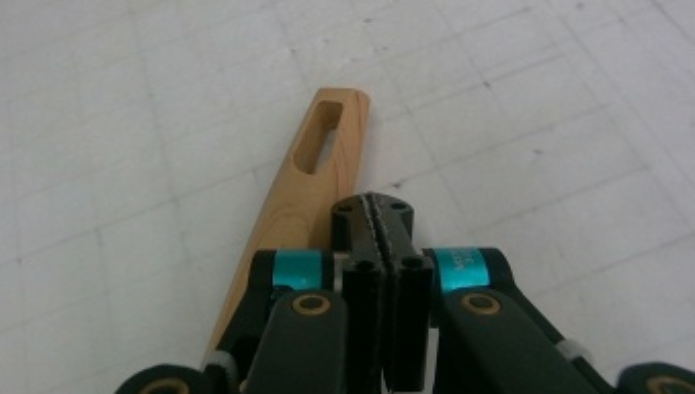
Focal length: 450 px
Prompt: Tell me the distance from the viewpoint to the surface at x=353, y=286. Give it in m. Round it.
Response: Maybe 0.07 m.

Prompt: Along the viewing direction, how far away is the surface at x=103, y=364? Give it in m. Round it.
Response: Estimated at 0.11 m.

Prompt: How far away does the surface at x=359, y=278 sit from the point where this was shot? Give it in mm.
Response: 72 mm, roughly.

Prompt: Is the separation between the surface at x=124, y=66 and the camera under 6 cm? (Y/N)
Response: N

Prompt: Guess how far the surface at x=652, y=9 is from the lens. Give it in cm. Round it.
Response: Depth: 14 cm.

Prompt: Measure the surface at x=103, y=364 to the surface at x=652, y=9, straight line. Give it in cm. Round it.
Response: Estimated: 18 cm.

